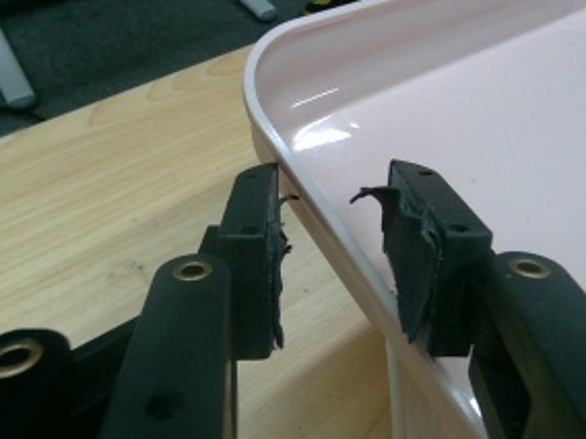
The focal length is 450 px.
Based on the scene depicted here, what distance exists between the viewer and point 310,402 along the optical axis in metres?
0.202

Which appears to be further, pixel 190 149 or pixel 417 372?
pixel 190 149

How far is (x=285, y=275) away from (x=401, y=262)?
0.465 ft

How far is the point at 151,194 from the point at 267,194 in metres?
0.179

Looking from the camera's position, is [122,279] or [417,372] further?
[122,279]

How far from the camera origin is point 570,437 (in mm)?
51

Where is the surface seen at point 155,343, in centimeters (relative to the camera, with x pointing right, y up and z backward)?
(-1.8, -1.7, -6.0)

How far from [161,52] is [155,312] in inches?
56.60

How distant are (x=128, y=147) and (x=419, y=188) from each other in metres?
0.226

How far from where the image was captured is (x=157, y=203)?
25.8cm

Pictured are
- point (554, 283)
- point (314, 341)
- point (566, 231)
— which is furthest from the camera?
point (314, 341)

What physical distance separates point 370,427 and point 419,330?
12.7cm

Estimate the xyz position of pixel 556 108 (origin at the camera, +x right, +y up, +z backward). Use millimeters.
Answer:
(117, 50, -195)

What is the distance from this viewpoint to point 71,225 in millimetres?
246

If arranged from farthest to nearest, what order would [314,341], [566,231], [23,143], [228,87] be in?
[228,87], [23,143], [314,341], [566,231]

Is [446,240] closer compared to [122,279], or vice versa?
[446,240]

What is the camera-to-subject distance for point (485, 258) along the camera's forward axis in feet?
0.264

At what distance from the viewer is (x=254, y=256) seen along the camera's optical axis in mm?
83

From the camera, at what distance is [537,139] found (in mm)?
187

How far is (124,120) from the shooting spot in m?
0.292

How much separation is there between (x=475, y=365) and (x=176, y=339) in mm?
52

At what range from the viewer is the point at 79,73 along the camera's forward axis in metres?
1.281

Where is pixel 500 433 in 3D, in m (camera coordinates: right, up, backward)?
(0.032, -0.033, -0.069)
